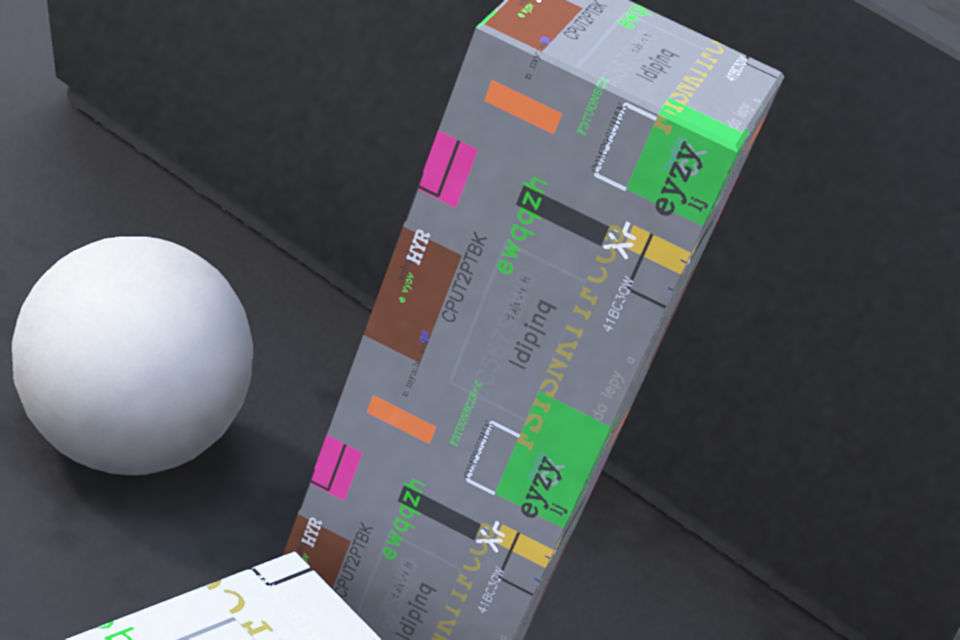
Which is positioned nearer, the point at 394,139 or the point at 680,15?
the point at 680,15

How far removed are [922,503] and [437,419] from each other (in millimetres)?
159

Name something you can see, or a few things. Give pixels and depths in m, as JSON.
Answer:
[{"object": "laptop", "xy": [774, 316], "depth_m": 0.479}]

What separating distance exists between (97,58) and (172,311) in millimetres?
159

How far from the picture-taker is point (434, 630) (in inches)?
15.66

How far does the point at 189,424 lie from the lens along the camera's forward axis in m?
0.478

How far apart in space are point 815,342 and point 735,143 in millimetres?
149

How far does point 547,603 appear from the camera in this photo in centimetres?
51.6

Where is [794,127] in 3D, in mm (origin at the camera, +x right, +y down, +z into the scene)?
(66, -40, 435)

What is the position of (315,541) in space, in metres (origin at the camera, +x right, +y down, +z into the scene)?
(-0.032, 0.042, 0.398)

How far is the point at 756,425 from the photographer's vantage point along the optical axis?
510mm

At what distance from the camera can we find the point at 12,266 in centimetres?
55.7

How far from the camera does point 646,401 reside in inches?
21.04

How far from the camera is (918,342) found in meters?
0.452

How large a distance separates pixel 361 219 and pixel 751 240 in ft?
0.453

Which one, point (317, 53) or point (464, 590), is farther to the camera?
point (317, 53)

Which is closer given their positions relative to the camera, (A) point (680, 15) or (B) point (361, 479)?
(B) point (361, 479)

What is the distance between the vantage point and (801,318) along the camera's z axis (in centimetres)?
47.3
